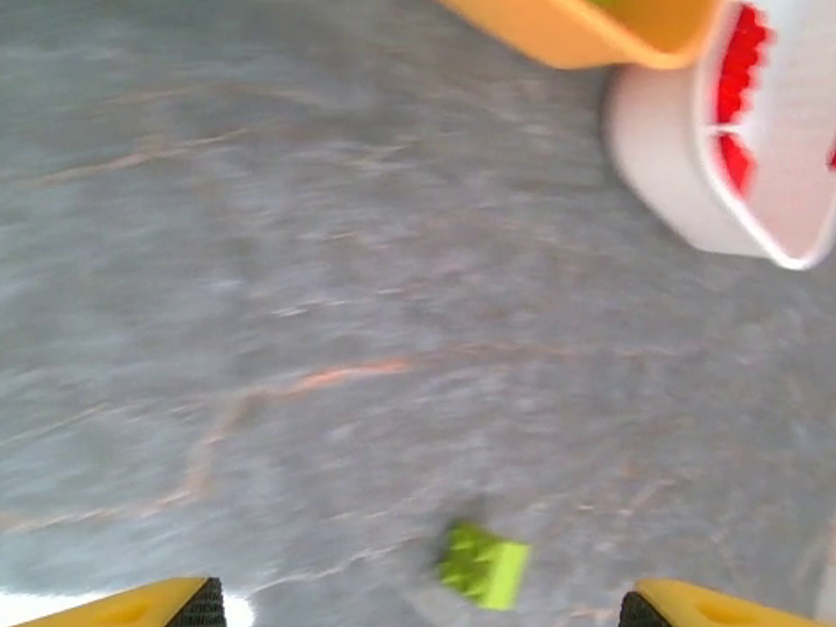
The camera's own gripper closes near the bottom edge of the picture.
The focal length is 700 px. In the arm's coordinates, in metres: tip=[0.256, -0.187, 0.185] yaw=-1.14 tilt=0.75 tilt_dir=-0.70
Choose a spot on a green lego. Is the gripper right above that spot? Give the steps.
Green lego: pixel (482, 565)
Spot straight below the gripper: (83, 402)
Error right in the picture ≈ 0.154 m
Error up in the picture ≈ -0.097 m
Picture right, in the arm's axes = (cos(yaw), sin(yaw)) = (cos(-1.14), sin(-1.14)) = (0.418, -0.909)
Picture up, in the arm's axes = (-sin(yaw), cos(yaw)) = (0.909, 0.418)
Move = error right · picture right + error up · picture up = 0.154 · (0.418, -0.909) + (-0.097) · (0.909, 0.418) = (-0.024, -0.181) m
Goal = tip + move = (0.256, -0.187) + (-0.024, -0.181) = (0.232, -0.368) m
Distance to move = √((-0.024)² + (-0.181)²) = 0.183 m
Lined up (within 0.02 m)? 0.183 ≥ 0.02, so no
